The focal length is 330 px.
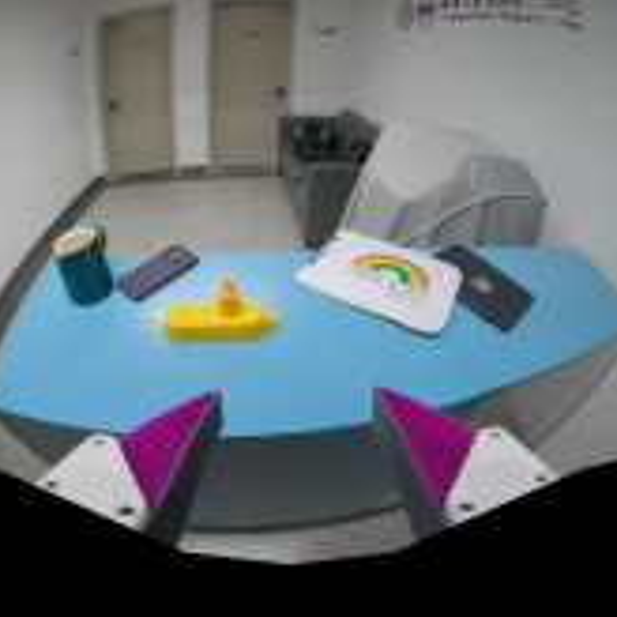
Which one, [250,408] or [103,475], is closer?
[103,475]

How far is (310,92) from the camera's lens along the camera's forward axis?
2964 mm

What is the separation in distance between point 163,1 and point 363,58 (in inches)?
85.73

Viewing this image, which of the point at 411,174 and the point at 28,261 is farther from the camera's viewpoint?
the point at 28,261

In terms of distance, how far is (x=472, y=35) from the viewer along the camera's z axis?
1.125 metres

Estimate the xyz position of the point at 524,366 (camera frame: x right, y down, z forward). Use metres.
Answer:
(0.383, 0.116, 0.483)

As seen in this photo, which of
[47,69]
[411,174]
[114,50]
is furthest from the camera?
[114,50]

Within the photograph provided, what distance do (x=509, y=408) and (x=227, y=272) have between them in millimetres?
668

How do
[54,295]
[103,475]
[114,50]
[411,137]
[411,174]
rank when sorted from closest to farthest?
[103,475] → [54,295] → [411,174] → [411,137] → [114,50]

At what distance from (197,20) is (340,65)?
1.624 metres

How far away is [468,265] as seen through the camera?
2.237ft

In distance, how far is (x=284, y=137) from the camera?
3068 millimetres

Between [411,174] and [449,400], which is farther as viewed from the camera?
[411,174]

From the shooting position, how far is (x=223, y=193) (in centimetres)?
298.1

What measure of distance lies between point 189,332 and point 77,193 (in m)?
3.296

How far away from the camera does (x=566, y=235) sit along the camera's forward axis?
97.7 cm

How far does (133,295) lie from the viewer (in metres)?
0.529

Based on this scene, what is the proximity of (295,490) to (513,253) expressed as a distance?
0.811 metres

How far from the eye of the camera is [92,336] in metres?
0.458

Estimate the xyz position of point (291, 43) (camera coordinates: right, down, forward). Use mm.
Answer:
(-137, -2707, 2578)

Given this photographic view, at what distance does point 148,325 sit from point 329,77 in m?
3.472

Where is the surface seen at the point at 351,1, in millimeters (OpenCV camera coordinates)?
(532, -3185, 2294)

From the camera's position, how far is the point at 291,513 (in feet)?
2.821
